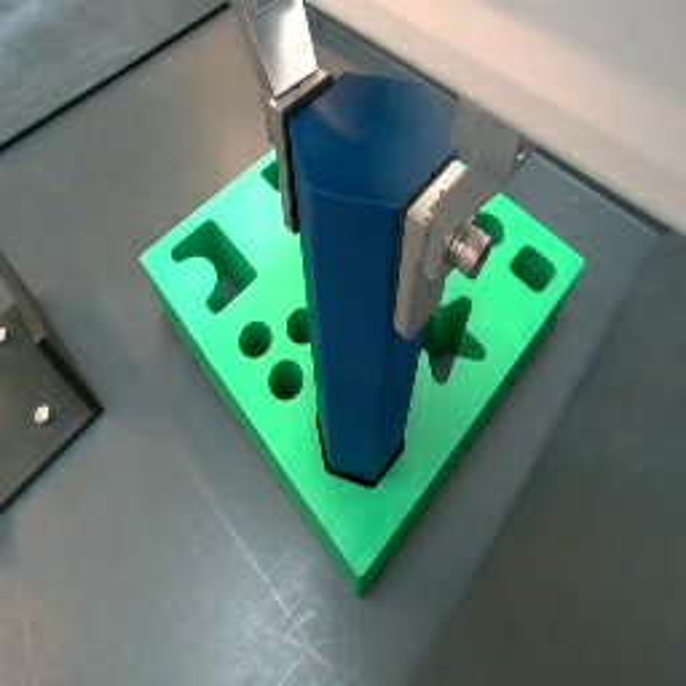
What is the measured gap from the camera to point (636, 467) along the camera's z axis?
0.230 m

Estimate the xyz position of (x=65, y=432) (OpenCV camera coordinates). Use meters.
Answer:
(-0.194, 0.049, 0.298)

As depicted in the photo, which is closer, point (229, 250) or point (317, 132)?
point (317, 132)

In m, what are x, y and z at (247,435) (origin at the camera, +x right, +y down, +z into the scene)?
(-0.062, 0.049, 0.295)

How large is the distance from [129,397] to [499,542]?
0.271 m

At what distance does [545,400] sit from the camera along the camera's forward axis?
30.6 centimetres

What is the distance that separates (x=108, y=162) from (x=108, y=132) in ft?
0.126

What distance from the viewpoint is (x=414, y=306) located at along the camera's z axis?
12.7cm

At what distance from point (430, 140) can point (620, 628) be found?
0.182 metres

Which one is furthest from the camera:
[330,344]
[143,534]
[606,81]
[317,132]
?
[143,534]

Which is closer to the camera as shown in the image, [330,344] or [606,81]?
[606,81]

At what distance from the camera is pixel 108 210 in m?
0.400

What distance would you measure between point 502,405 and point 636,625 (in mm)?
137

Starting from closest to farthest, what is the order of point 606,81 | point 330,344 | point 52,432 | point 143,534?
point 606,81 → point 330,344 → point 143,534 → point 52,432

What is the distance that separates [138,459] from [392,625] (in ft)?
0.628

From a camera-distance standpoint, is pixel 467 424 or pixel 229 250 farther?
pixel 229 250

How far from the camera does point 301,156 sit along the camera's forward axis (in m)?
0.123

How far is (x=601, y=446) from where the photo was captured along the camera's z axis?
254 mm

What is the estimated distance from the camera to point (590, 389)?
0.291 metres

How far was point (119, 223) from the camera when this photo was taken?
392mm

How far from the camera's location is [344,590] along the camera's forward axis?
0.257 meters

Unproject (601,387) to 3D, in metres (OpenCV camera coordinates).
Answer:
(0.184, 0.023, 0.287)

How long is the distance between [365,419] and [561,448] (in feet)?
0.555
